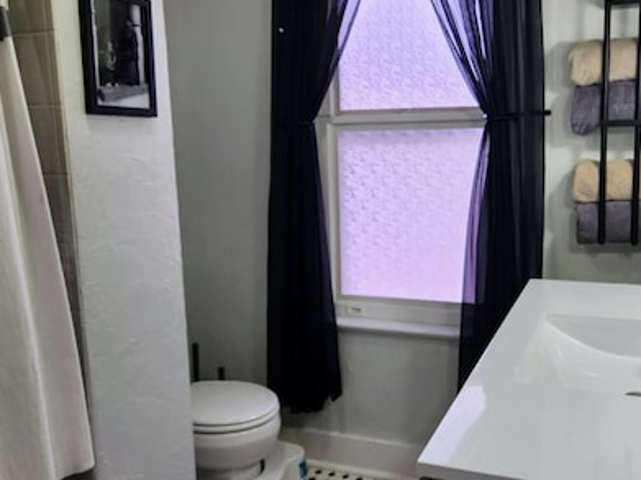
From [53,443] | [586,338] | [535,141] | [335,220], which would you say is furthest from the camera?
[335,220]

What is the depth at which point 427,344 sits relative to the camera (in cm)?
248

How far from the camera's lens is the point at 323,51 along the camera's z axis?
2379 millimetres

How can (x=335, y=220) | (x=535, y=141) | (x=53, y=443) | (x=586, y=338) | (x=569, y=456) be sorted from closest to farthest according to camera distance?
(x=569, y=456) → (x=53, y=443) → (x=586, y=338) → (x=535, y=141) → (x=335, y=220)

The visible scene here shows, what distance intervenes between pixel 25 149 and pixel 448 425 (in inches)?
34.6

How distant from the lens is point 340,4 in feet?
7.69

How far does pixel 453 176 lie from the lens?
2.37 metres

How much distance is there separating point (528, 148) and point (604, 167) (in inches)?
9.8

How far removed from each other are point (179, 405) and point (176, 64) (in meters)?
1.49

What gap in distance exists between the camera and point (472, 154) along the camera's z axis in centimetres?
232

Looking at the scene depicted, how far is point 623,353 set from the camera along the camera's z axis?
5.40 feet

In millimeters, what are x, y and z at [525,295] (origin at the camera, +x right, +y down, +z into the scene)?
(601, 163, 1888)

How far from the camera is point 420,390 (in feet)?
8.27

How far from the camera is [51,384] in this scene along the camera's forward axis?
1.26 m

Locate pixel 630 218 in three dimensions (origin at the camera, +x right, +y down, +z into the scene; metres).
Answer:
(0.98, -0.07, 2.01)

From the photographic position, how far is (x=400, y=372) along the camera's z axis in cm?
254

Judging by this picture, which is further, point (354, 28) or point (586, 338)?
point (354, 28)

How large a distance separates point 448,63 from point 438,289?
84 cm

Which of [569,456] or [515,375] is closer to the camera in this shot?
[569,456]

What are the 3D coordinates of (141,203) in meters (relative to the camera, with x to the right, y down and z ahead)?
(-0.43, -0.09, 1.63)

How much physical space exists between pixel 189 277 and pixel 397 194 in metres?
1.00

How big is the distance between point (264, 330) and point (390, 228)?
2.28 ft

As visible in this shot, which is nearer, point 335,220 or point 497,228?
point 497,228
